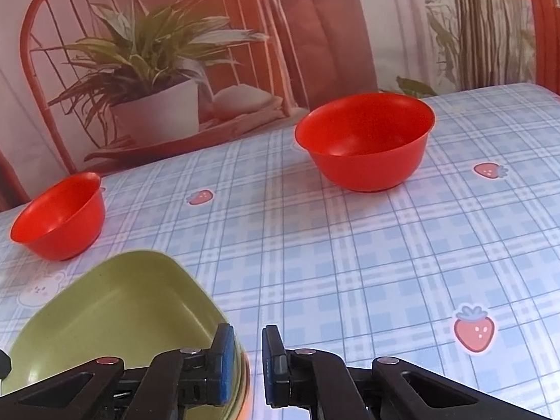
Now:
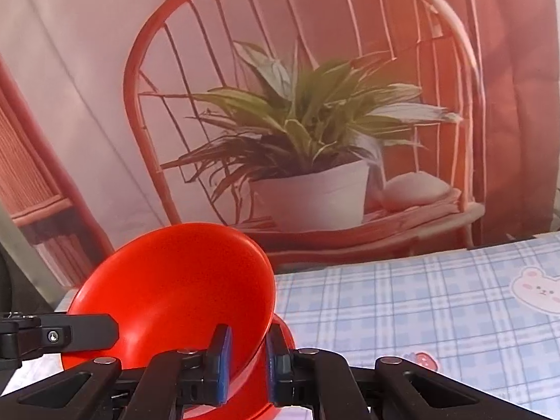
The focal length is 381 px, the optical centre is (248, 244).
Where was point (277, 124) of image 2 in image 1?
[124, 59]
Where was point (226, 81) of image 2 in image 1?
[88, 33]
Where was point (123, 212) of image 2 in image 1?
[24, 147]
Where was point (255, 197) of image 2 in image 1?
[116, 120]
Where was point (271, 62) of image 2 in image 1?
[116, 15]
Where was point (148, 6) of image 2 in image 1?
out of view
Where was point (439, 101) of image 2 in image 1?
[245, 25]
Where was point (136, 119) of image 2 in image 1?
[29, 70]
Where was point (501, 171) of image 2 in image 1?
[318, 78]
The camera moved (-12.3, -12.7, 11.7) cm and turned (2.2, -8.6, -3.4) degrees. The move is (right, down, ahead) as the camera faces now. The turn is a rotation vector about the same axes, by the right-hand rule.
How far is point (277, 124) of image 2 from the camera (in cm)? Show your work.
Same point in image 1: (124, 59)
Lens distortion: too large to triangulate
Depth by eye ≈ 40.5 cm
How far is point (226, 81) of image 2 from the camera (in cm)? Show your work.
Same point in image 1: (88, 33)
Lens distortion: too large to triangulate
Depth by eye ≈ 38.3 cm
